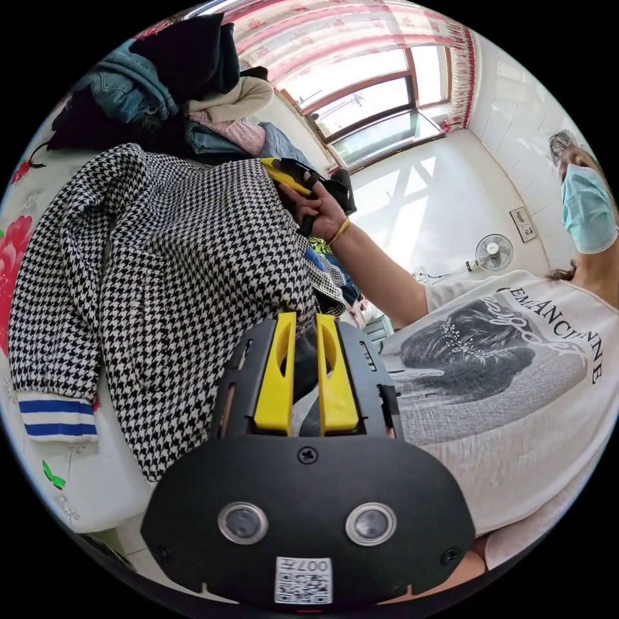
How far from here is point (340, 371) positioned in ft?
0.267

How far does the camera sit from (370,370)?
0.266ft

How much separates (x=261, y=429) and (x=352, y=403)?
3.7cm

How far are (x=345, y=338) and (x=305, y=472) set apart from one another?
70 millimetres

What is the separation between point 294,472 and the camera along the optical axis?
0.135 feet

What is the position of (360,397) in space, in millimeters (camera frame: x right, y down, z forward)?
(20, 34, 69)

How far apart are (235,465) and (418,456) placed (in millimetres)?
59

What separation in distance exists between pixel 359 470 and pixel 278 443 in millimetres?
26

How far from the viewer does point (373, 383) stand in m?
0.075

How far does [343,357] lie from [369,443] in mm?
46

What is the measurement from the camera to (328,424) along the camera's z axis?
0.061 m

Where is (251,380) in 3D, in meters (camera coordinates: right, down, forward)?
(-0.027, 0.029, 0.075)

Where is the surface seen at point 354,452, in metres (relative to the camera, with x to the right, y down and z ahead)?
(0.013, 0.043, 0.046)

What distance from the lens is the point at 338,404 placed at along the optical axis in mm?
68

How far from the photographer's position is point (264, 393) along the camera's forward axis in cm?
7.1

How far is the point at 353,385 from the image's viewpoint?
0.075 m

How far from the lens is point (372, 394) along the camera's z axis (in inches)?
2.77
